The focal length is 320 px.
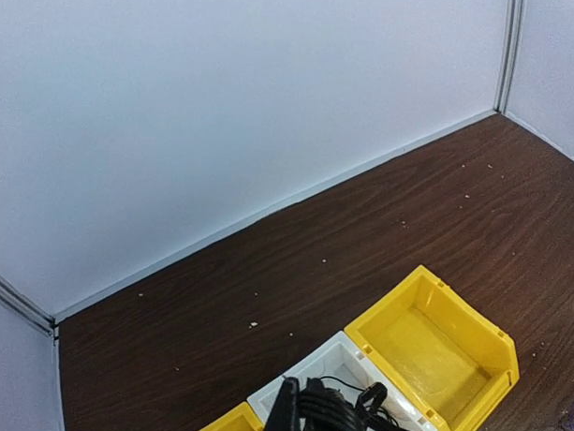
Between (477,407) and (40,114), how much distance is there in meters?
0.613

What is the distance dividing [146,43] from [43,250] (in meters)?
0.364

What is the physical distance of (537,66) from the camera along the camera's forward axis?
0.524m

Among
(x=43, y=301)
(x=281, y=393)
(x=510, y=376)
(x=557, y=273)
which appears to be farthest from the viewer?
(x=43, y=301)

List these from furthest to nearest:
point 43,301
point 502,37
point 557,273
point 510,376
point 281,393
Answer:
point 502,37 > point 43,301 > point 557,273 > point 510,376 > point 281,393

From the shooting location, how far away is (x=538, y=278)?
1.167ft

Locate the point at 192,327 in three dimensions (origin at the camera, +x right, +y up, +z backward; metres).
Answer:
(-0.139, -0.162, -0.426)

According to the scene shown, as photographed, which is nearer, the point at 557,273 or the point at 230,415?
the point at 230,415

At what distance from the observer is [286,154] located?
1.721 ft

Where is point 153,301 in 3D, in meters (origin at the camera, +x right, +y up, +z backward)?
(-0.219, -0.137, -0.470)

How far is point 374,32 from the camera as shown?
1.443ft

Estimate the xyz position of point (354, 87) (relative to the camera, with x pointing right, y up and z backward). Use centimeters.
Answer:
(11.2, 21.6, -49.4)

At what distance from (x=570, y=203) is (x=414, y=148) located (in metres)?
0.344

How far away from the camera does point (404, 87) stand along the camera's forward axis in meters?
0.535

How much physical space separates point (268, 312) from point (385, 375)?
0.657 ft

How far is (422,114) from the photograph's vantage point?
1.962ft

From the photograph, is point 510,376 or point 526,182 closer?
point 510,376

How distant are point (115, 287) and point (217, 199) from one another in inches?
9.87

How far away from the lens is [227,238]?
1.749ft

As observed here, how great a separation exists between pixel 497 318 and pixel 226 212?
1.503ft

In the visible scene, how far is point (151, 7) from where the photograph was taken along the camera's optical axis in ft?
0.986

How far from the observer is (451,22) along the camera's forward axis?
0.476 m

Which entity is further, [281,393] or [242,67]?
[242,67]
